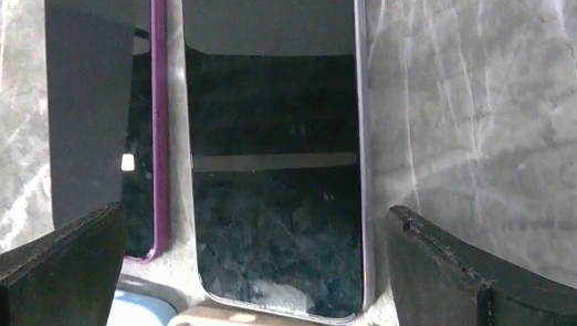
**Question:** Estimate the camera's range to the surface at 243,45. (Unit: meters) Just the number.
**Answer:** 0.169

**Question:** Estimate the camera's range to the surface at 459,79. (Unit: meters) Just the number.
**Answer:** 0.142

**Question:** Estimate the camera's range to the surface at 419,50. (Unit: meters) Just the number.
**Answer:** 0.147

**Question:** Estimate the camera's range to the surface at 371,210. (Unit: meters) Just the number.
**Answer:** 0.159

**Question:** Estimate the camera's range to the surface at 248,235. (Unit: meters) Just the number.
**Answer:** 0.177

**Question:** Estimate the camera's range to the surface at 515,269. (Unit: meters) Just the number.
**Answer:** 0.095

